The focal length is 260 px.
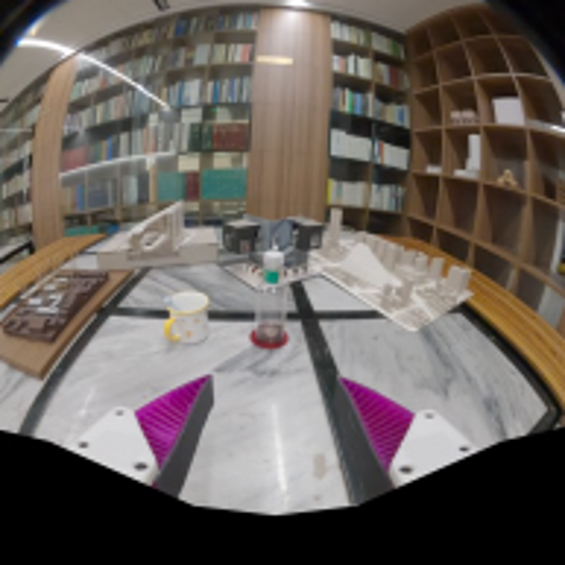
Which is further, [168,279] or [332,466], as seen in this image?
[168,279]

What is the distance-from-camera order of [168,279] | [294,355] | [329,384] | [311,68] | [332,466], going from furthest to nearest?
1. [311,68]
2. [168,279]
3. [294,355]
4. [329,384]
5. [332,466]

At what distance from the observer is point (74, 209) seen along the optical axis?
2.075 m

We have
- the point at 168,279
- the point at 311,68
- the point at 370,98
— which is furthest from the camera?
the point at 370,98

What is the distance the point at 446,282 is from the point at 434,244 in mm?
1468

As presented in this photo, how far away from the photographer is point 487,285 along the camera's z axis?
1241 mm

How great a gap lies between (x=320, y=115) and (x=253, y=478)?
102.69 inches

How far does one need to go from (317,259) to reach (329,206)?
148.5cm

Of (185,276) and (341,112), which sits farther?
(341,112)

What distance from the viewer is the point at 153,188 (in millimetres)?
2168

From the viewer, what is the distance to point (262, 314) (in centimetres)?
52.4

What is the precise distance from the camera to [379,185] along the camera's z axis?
7.969 ft

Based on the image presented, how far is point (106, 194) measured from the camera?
2.098 meters

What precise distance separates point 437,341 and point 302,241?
54.4 centimetres

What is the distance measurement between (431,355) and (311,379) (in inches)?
12.59

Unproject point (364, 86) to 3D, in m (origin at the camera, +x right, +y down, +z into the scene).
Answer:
(0.916, -2.145, 2.060)

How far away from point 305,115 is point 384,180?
1242 mm

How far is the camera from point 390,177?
2661mm

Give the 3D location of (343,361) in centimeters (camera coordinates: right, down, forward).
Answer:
(13.3, 17.0, 52.5)

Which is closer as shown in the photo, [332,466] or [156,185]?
[332,466]

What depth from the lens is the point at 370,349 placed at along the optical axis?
0.566m

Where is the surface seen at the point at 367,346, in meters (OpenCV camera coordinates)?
(0.203, 0.153, 0.575)

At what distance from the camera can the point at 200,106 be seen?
6.253ft
